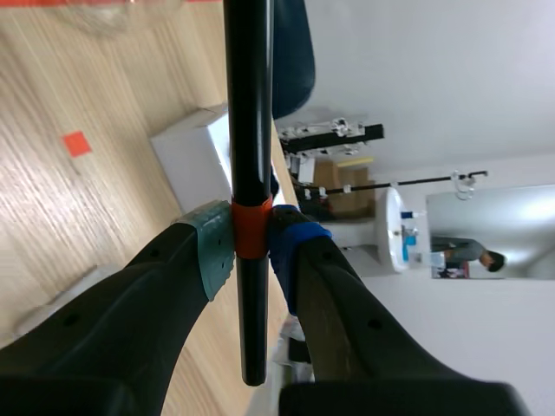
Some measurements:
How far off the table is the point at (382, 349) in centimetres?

26.7 centimeters

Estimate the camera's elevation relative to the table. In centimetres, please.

27.8 centimeters

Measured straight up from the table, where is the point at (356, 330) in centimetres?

26.2 centimeters

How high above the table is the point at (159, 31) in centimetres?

0.0 centimeters

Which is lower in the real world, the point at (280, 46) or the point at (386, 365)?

the point at (280, 46)

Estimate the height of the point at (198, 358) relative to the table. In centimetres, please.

0.0 centimeters

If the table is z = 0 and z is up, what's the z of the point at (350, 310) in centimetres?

26.0 centimeters

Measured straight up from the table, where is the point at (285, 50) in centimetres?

3.0 centimeters

